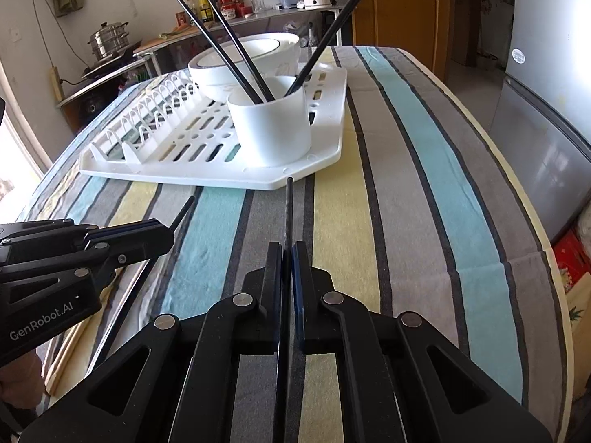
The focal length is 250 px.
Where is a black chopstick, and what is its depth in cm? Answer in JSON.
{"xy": [232, 66], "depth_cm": 21.4}
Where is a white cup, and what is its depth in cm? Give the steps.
Location: (273, 131)
Opposite edges: (236, 129), (307, 113)
Apparent size = √((307 − 236)² + (129 − 113)²) = 73 px
Physical size ≈ 6.1 cm
Distance from the camera = focal length × physical size ÷ apparent size = 250 × 6.1 ÷ 73 = 20.9 cm
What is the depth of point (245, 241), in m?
0.18
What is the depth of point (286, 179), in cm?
19.7
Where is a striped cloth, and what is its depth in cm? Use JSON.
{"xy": [422, 219], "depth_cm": 17.2}
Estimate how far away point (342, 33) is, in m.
1.25
